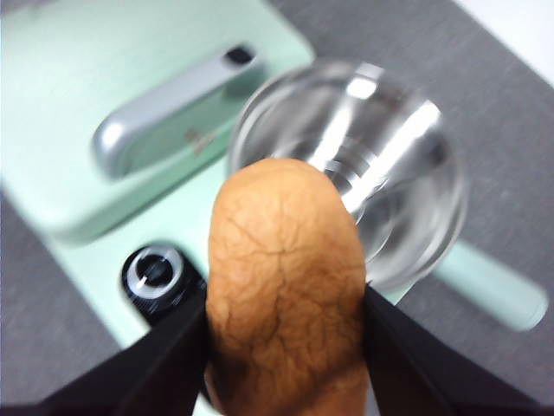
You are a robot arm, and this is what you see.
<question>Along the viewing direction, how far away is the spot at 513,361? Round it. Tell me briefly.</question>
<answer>Close to 0.37 m.</answer>
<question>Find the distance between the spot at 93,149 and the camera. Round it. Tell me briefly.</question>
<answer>Depth: 0.25 m.</answer>
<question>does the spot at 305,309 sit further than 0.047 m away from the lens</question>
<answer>yes</answer>
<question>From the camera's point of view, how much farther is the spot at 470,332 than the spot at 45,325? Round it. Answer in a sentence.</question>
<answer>Depth difference is 0.07 m.</answer>
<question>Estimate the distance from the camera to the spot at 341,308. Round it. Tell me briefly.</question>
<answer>0.11 m or so.</answer>
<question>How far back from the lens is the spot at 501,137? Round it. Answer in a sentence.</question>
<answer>That's 0.47 m.</answer>
